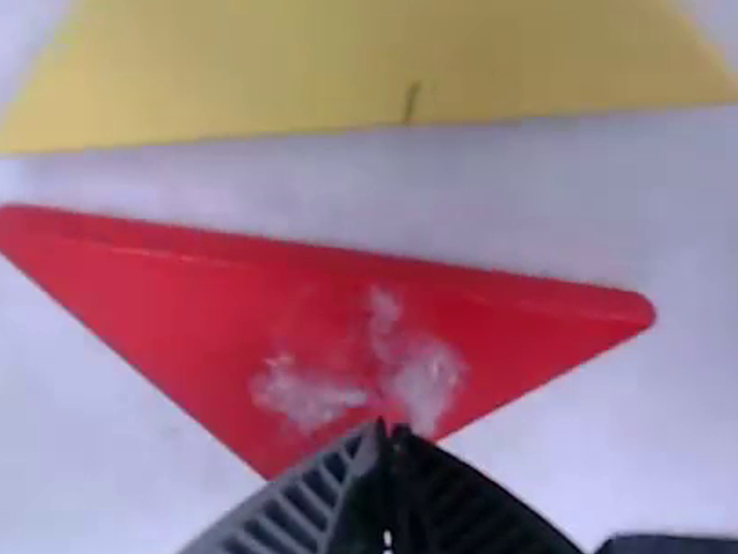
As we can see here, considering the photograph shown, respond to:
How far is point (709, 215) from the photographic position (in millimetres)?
120

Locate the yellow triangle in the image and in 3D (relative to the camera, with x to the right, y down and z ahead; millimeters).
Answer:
(381,17), at (2, -32, 103)

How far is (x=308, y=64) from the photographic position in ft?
0.350

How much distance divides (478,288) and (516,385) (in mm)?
19

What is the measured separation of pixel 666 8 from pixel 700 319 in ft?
0.171

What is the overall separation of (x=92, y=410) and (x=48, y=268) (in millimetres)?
30

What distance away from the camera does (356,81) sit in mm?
108

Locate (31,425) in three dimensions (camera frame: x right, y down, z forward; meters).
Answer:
(-0.056, 0.025, 0.142)

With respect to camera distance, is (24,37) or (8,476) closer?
(24,37)

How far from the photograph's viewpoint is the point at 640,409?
0.141 m

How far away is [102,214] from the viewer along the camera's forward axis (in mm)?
121

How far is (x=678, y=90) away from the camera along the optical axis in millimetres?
108

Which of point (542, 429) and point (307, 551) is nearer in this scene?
point (307, 551)

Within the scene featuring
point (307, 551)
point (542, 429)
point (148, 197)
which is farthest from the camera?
point (542, 429)

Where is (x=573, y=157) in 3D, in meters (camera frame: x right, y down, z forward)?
(0.029, -0.017, 0.115)

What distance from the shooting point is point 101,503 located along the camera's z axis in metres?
0.153

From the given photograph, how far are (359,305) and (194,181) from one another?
0.097 ft

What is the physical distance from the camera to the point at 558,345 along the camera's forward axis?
0.127m
